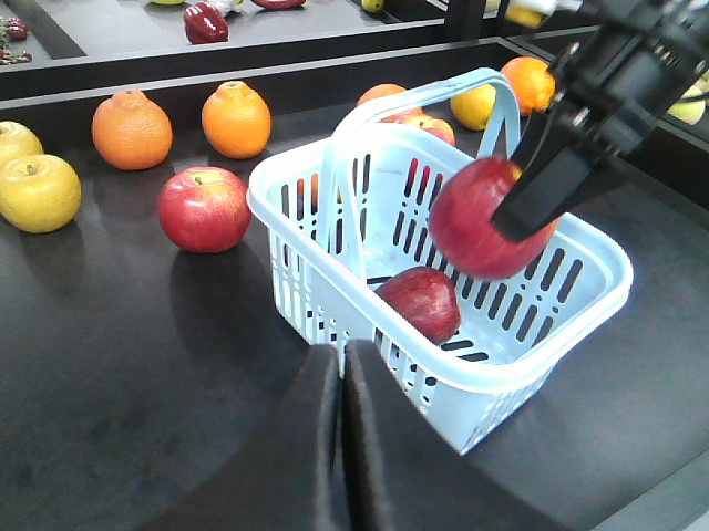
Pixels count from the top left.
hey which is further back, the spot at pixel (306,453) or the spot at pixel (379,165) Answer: Of the spot at pixel (306,453) and the spot at pixel (379,165), the one farther from the camera is the spot at pixel (379,165).
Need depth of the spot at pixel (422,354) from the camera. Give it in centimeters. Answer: From the lens, the spot at pixel (422,354) is about 32.7 cm away.
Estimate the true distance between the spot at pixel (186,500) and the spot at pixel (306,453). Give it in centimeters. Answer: Taking depth into account, the spot at pixel (186,500) and the spot at pixel (306,453) are 1.7 cm apart.
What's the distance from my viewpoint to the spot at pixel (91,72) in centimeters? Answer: The camera sees the spot at pixel (91,72) at a depth of 78.2 cm.
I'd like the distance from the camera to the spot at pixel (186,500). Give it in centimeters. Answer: From the lens, the spot at pixel (186,500) is about 6.3 cm away.
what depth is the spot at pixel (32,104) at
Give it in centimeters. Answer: Seen from the camera, the spot at pixel (32,104) lies at a depth of 67.1 cm.
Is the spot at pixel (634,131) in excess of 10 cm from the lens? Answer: yes
